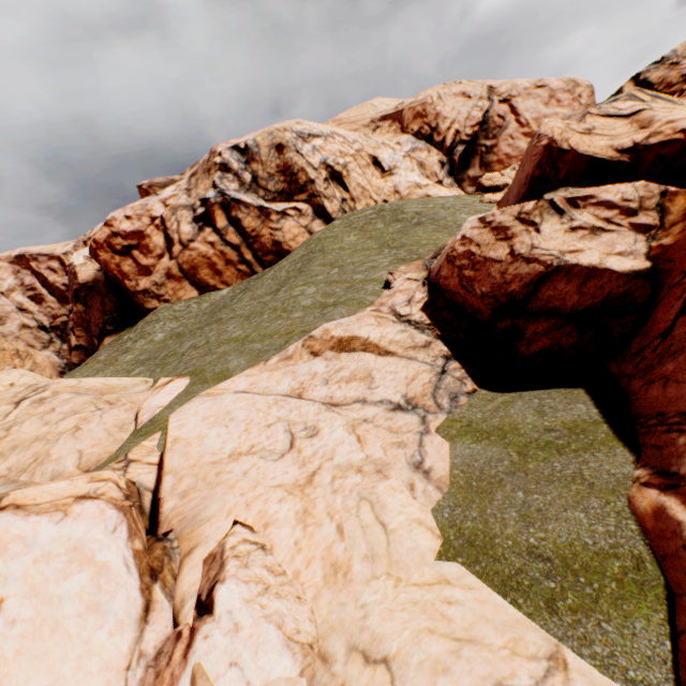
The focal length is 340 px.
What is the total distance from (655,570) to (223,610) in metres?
5.74

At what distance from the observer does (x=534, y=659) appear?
4.01 meters

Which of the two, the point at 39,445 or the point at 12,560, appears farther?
the point at 39,445

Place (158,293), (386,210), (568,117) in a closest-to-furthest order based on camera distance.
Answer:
(568,117), (386,210), (158,293)

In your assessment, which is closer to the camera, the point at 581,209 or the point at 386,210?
the point at 581,209

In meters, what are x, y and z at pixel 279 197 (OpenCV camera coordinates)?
(-6.77, -15.42, 36.41)

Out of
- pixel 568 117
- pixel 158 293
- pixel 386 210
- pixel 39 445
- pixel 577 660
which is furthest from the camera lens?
pixel 158 293

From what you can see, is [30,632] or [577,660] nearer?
[577,660]

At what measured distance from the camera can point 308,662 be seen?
4516mm

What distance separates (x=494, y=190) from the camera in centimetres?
3912

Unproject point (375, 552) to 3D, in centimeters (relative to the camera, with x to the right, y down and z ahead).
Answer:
(58, 371, 608)

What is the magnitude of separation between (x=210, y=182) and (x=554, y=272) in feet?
118

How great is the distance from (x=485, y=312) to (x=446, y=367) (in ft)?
6.66

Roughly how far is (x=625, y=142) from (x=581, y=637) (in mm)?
12637

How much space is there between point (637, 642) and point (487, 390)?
622 centimetres

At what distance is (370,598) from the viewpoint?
5.20 m

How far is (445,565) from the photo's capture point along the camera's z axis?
5766 mm

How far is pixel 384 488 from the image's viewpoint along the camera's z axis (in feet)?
23.9

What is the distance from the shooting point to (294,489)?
289 inches

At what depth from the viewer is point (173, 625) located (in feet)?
16.7

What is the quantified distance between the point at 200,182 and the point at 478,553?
134ft

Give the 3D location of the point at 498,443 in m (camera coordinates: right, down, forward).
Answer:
(3.55, 2.28, 7.80)

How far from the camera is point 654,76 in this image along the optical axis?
42438 mm
